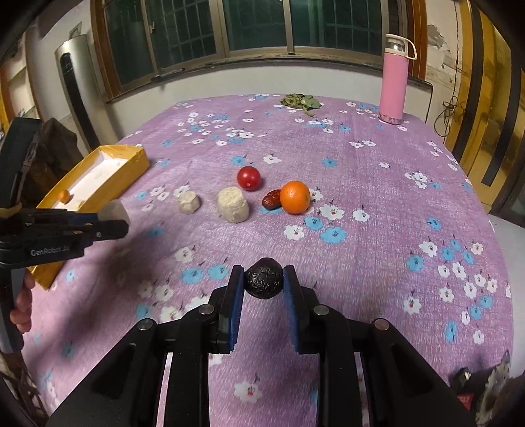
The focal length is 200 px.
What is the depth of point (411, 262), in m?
0.158
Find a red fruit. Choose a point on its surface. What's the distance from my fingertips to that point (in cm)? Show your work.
Where the fingertips would meet: pixel (262, 274), depth ~ 12.9 cm
Red fruit: pixel (248, 177), depth ~ 23.4 cm
Ahead = object depth - fingertip depth = 23.4 - 12.9 = 10.5 cm
Right of the fingertips ~ -1.5 cm
Down from the fingertips ~ -8.6 cm
Distance = sqrt(ahead**2 + right**2 + down**2) = sqrt(10.5**2 + (-1.5)**2 + (-8.6)**2) = 13.7 cm
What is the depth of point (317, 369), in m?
0.114
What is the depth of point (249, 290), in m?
0.113
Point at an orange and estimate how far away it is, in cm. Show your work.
Pixel: (294, 197)
Edge pixels: (295, 180), (295, 213)
Size in the image = 213 - 180 = 33 px
Physical size ~ 3.4 cm
Depth = focal length * physical size / size in the image = 200 * 3.4 / 33 = 20.6 cm
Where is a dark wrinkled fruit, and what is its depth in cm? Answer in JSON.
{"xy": [263, 278], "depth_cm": 11.0}
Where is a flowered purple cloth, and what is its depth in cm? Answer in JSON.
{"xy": [394, 239], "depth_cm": 18.1}
